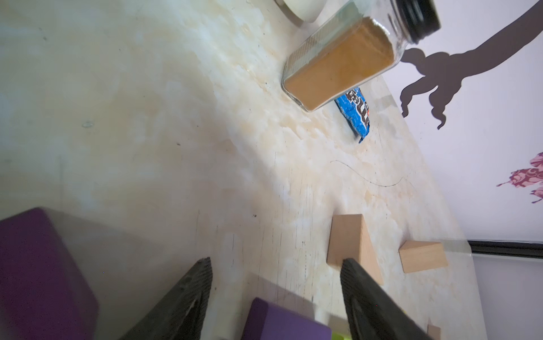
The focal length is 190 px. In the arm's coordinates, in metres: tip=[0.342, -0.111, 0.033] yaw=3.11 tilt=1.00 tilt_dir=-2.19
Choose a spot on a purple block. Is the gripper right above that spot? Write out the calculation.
Purple block: pixel (272, 322)
Where the gripper would land: (244, 263)
Error right in the picture ≈ 0.010 m
Error up in the picture ≈ -0.027 m
Picture right, in the arm's axes = (cos(yaw), sin(yaw)) = (cos(3.11), sin(3.11)) = (-1.000, 0.032)
Picture up, in the arm's axes = (-sin(yaw), cos(yaw)) = (-0.032, -1.000)
Move = error right × picture right + error up × picture up = 0.010 × (-1.000, 0.032) + (-0.027) × (-0.032, -1.000) = (-0.009, 0.027) m
Goal = tip + move = (0.342, -0.111) + (-0.009, 0.027) = (0.333, -0.084) m
Length of the move = √((-0.009)² + 0.027²) = 0.028 m
Lined up (within 0.02 m)? 0.028 ≥ 0.02, so no
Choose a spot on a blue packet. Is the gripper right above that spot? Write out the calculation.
Blue packet: pixel (351, 103)
Where the gripper would land: (244, 263)
Error right in the picture ≈ 0.130 m
Error up in the picture ≈ 0.152 m
Picture right, in the arm's axes = (cos(yaw), sin(yaw)) = (cos(3.11), sin(3.11)) = (-1.000, 0.032)
Picture up, in the arm's axes = (-sin(yaw), cos(yaw)) = (-0.032, -1.000)
Move = error right × picture right + error up × picture up = 0.130 × (-1.000, 0.032) + 0.152 × (-0.032, -1.000) = (-0.135, -0.148) m
Goal = tip + move = (0.342, -0.111) + (-0.135, -0.148) = (0.207, -0.259) m
Length of the move = √((-0.135)² + (-0.148)²) = 0.200 m
Lined up (within 0.02 m)? 0.200 ≥ 0.02, so no
